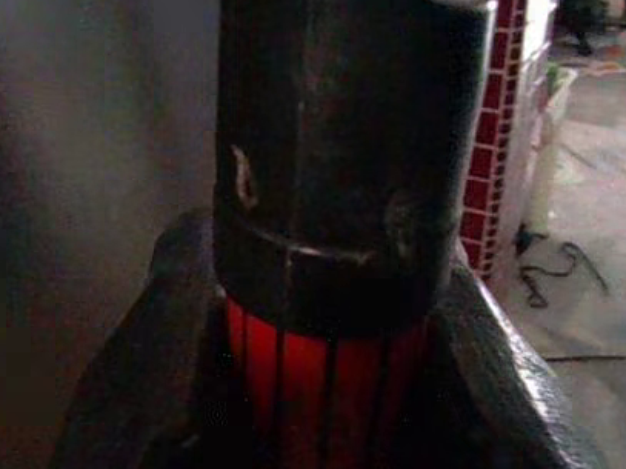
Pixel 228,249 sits 6 centimetres from the camera.
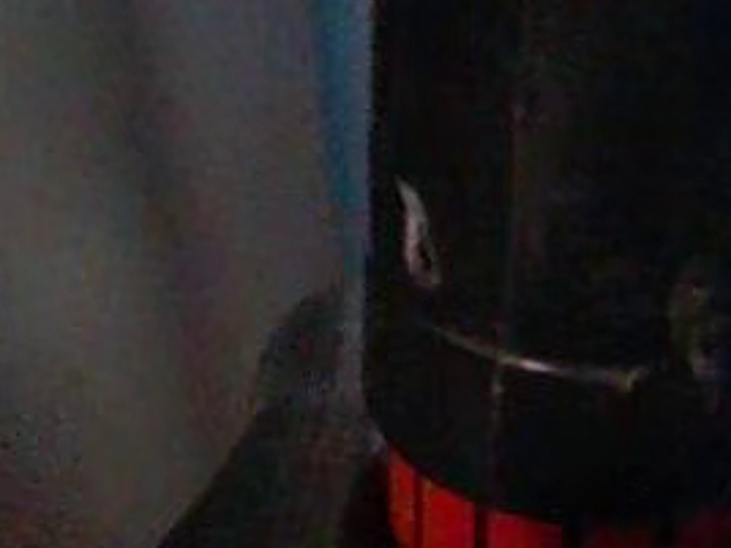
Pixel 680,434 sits 6 centimetres from the camera.
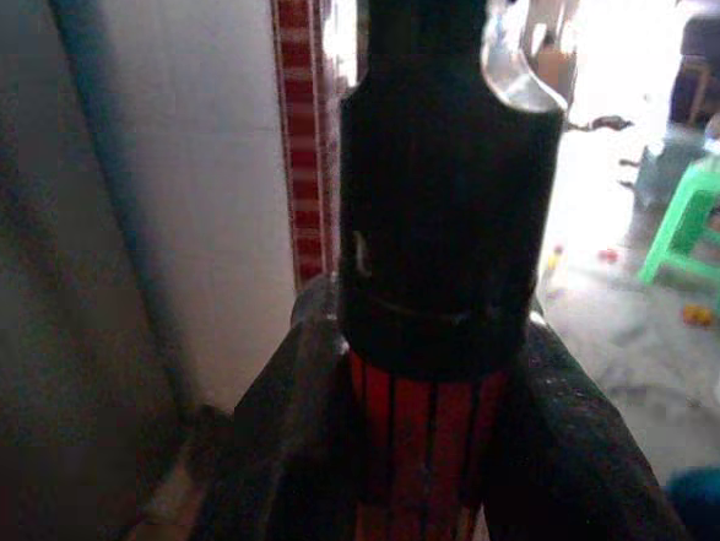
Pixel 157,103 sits 77 centimetres from the camera.
